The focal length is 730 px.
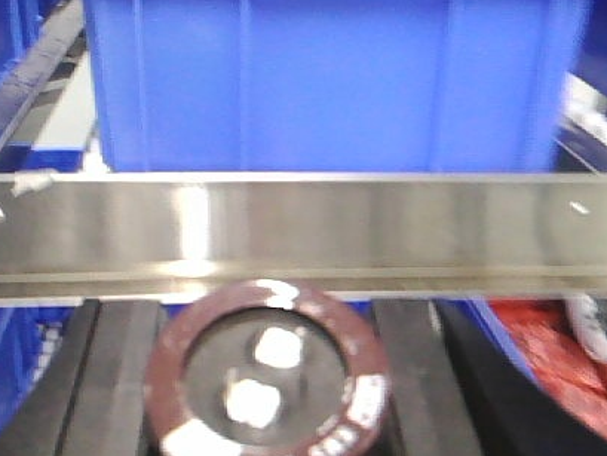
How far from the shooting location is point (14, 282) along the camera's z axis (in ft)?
1.704

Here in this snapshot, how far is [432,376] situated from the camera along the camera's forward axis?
0.099 m

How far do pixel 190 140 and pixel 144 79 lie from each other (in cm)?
5.8

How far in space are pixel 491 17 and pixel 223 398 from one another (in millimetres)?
440

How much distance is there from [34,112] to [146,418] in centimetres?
63.2

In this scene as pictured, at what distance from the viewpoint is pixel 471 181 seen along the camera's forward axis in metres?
0.504

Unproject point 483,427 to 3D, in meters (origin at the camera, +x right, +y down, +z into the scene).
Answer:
(0.021, 0.023, 0.090)

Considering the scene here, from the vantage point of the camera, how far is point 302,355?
9.7 centimetres

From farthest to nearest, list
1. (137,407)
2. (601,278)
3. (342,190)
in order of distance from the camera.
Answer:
(601,278) > (342,190) > (137,407)

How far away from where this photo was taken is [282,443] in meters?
0.086

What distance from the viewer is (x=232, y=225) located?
0.509 metres

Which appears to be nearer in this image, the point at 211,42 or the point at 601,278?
the point at 211,42

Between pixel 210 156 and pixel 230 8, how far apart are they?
116mm

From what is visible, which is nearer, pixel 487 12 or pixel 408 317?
pixel 408 317

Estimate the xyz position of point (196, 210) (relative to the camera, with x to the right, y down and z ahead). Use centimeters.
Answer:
(-7.3, -1.2, 50.3)

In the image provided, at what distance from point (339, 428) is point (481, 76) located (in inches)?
17.77

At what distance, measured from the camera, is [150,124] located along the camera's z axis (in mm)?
499

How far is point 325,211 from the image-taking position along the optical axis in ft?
1.666

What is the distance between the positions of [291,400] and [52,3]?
1.059 meters

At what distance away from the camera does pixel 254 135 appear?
0.512 metres

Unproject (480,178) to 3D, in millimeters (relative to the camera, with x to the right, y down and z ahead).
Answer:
(119, -34, 505)

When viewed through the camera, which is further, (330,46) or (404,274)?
(404,274)

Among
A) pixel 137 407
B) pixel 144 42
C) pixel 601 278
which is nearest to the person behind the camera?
pixel 137 407
